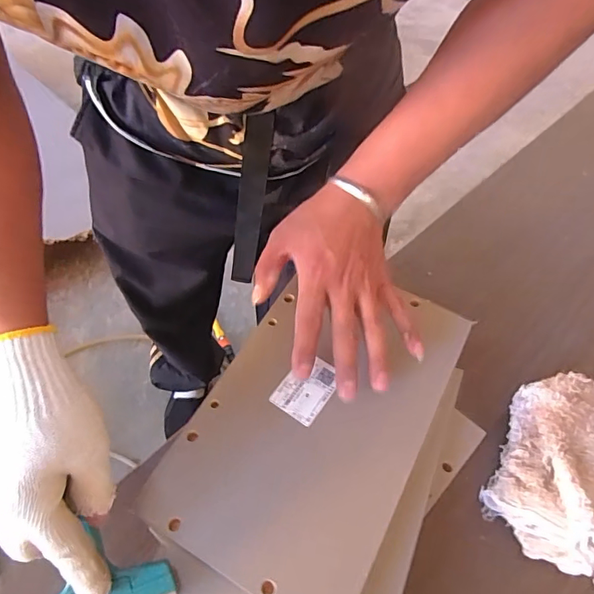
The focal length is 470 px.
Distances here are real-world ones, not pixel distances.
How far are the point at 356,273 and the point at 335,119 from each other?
224mm

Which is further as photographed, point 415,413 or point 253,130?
point 253,130

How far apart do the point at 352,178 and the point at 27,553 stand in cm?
37.1

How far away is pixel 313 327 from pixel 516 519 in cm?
21.8

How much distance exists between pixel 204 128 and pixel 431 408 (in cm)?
37.3

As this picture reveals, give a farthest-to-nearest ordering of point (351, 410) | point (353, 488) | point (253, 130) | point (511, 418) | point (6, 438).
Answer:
point (253, 130), point (511, 418), point (351, 410), point (353, 488), point (6, 438)

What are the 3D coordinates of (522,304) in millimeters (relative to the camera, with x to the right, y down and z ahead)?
(247, 10, 545)

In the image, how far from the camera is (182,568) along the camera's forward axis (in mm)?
318

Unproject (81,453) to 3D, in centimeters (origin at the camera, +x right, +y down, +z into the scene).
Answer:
(-13.1, 9.6, 27.0)

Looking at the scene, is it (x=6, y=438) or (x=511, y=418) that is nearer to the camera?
(x=6, y=438)

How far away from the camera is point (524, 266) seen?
22.93 inches

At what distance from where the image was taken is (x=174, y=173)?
56.0 cm

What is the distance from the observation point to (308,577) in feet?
1.032

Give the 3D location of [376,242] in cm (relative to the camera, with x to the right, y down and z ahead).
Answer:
(6.7, -4.6, 41.7)

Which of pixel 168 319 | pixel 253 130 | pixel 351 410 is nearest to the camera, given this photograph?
pixel 351 410

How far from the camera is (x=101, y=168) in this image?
57.4 centimetres

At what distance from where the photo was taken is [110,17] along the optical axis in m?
0.276

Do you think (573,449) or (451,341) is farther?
(451,341)

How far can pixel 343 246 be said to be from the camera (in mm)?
405

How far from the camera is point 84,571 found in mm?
270

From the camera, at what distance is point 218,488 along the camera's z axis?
1.125 feet

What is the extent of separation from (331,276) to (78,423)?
222 mm

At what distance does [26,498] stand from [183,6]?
0.289 m
